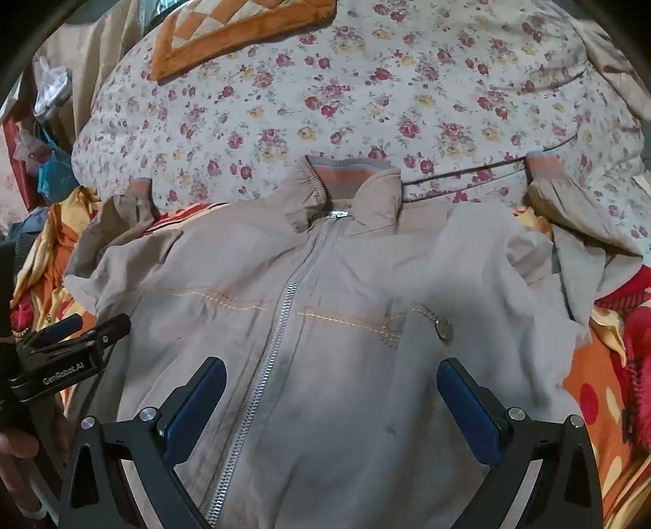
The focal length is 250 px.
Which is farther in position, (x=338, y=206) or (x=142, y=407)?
(x=338, y=206)

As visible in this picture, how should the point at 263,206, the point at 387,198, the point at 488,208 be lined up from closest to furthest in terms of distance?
the point at 488,208 < the point at 387,198 < the point at 263,206

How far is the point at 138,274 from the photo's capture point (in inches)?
9.43

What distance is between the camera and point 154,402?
5.00 inches

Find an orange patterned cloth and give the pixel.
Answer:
(227, 33)

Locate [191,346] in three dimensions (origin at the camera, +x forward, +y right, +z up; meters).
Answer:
(0.163, -0.100, -0.044)

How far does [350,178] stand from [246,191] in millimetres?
168

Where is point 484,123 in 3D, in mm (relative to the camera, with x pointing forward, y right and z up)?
(243, 219, 229)

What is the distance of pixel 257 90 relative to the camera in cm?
29.8

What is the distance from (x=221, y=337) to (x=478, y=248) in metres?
0.203

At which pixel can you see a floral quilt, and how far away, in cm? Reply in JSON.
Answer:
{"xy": [366, 89], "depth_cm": 27.3}

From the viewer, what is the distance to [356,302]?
0.187 metres

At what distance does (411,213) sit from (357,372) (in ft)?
0.656

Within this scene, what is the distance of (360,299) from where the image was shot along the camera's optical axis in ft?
0.621

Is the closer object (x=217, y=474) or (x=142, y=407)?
(x=217, y=474)

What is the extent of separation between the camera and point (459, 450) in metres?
0.090

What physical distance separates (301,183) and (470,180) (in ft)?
0.741

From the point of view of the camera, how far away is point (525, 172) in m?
0.245

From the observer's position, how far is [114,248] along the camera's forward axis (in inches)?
9.32
